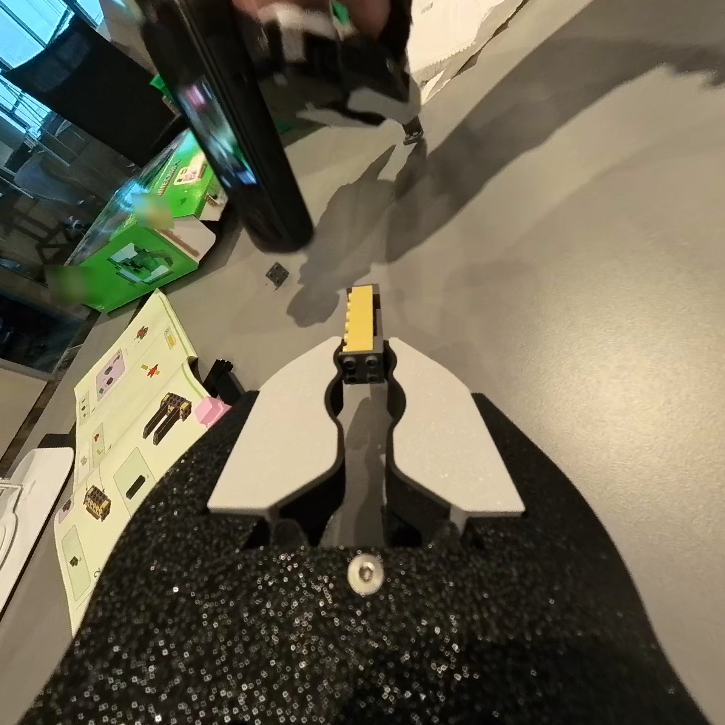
Judging by eye, pixel (599, 563) is 5.5 centimeters from the camera.
Measured from the camera, pixel (6, 433) is 264.2 centimeters away.
Pixel (644, 284) lies at roughly 12.9 centimeters from the camera.
The range from the camera to pixel (349, 541) is 14.5 centimeters.
In camera coordinates, pixel (457, 120) has a depth of 24.5 centimeters.
The distance from the camera to pixel (263, 183) is 15.8 centimeters.
Pixel (333, 393) sits 9.8 centimeters from the camera.
